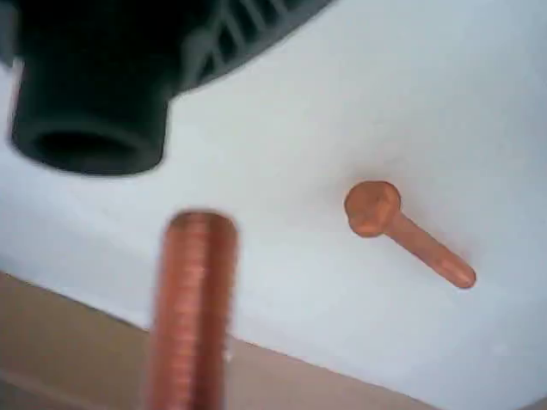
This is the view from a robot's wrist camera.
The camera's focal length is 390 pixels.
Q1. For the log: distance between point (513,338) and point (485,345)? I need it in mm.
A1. 23 millimeters.

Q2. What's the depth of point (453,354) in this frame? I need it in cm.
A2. 29.7 centimeters.

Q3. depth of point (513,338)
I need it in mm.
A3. 300 millimeters.

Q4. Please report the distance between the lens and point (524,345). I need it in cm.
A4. 29.7 centimeters.

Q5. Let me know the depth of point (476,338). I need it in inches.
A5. 11.9 inches.

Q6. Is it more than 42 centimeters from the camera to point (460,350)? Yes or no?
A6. No.

